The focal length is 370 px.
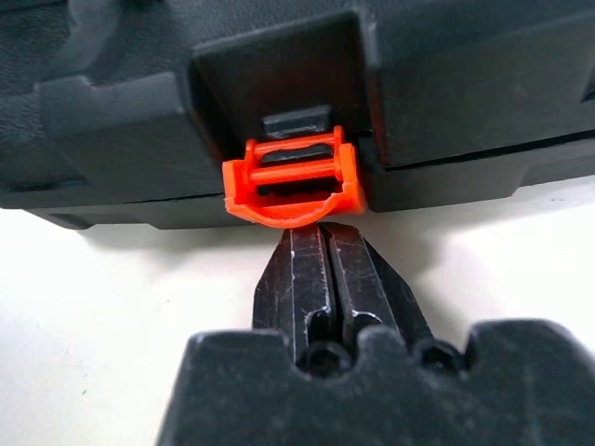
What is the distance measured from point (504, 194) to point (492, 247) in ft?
0.05

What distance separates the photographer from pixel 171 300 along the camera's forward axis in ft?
0.41

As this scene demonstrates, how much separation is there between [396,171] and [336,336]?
4.2cm

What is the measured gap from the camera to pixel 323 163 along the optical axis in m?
0.07

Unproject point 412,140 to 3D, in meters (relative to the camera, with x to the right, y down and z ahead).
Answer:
(0.024, -0.016, 0.075)

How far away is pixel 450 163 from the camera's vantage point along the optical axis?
0.08 metres

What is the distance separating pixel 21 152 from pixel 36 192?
0.050 ft

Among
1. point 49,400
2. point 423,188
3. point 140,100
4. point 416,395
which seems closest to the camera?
point 416,395

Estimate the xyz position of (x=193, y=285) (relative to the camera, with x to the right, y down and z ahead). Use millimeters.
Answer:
(-34, 22, 124)

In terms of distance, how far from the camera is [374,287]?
66 mm

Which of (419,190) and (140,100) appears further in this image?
(419,190)

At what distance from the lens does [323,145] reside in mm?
75

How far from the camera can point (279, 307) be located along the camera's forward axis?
0.06 meters

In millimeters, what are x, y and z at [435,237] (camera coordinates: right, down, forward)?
(41, 5, 108)

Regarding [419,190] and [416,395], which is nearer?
[416,395]

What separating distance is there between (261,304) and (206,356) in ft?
0.06

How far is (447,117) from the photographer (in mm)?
68

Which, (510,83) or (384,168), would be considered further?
(384,168)

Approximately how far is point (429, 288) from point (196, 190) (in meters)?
0.07

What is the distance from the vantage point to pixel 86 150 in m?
0.08

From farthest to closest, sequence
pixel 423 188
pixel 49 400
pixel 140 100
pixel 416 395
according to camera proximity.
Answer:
pixel 49 400 → pixel 423 188 → pixel 140 100 → pixel 416 395

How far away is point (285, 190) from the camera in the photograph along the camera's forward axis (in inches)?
3.13
